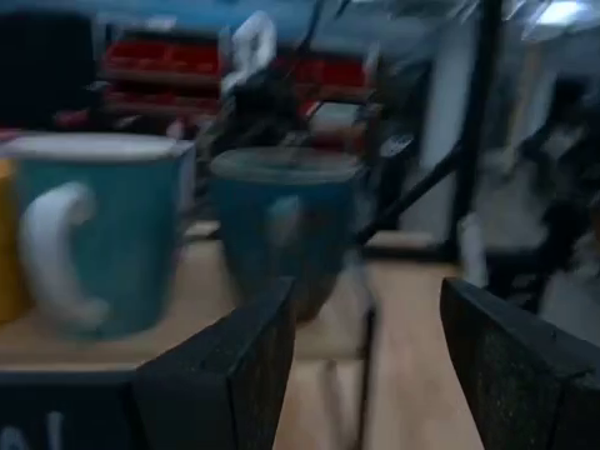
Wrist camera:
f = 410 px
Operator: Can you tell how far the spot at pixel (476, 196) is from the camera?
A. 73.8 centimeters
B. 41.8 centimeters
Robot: A
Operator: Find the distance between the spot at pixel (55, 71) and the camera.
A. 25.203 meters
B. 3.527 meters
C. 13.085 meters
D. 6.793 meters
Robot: B
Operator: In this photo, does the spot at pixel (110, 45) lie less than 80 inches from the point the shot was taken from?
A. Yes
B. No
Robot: B
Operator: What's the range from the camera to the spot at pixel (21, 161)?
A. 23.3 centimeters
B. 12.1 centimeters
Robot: A
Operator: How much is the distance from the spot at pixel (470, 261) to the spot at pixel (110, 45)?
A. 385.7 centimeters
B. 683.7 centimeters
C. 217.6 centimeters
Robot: A
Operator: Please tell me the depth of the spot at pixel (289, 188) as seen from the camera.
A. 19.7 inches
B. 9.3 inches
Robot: B
